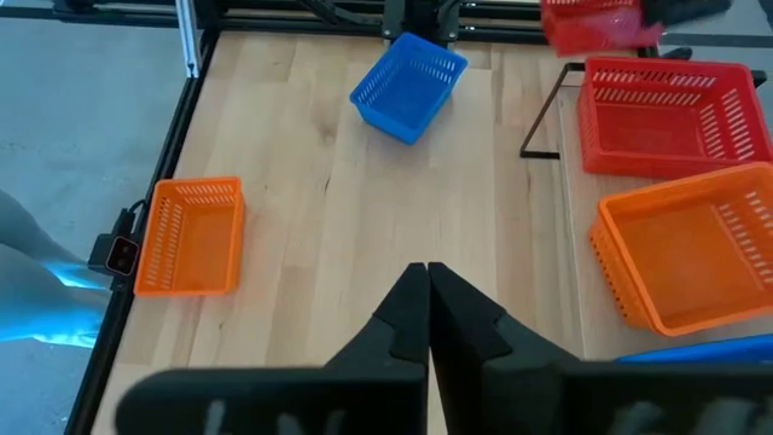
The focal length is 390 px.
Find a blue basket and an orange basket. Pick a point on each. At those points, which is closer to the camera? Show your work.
Blue basket: pixel (399, 97), depth ≈ 61.3 cm
Orange basket: pixel (191, 247), depth ≈ 53.1 cm
Comparison: 53.1 < 61.3
Closer to the camera: orange basket
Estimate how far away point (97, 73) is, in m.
1.70
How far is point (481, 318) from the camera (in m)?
0.07
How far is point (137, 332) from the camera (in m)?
0.49
